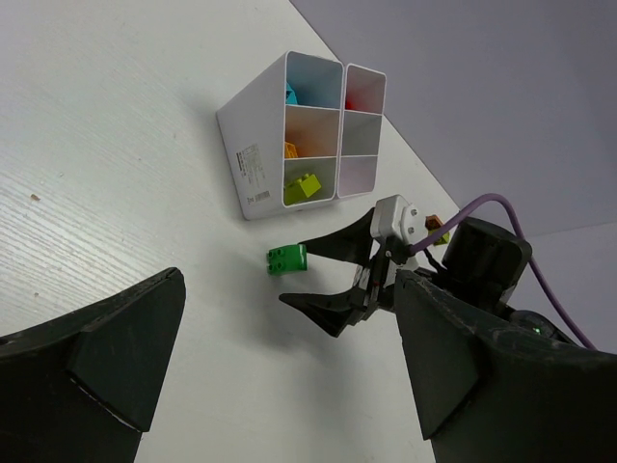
- From the camera, how far is pixel (27, 257), in cm? Just the number.
= 30.0
- Measure pixel (461, 37) to pixel (210, 163), straight line. (Unit: cm) Just the number.
= 45.4
- Pixel (461, 37) — depth, in cm? Just the number.
= 59.5
- Give me the direct distance from pixel (443, 93) to pixel (124, 310). (Unit: cm) Just the number.
= 71.8
- what depth is pixel (124, 310) at
(Unit: cm) Just the number.
= 10.0
- distance from camera to pixel (477, 86), in cm? Just the number.
= 65.8
- Taking 39cm as the threshold, is pixel (443, 93) beyond it from the camera?
= yep
- What is the depth value of pixel (109, 27), in cm? Just the number.
= 38.6
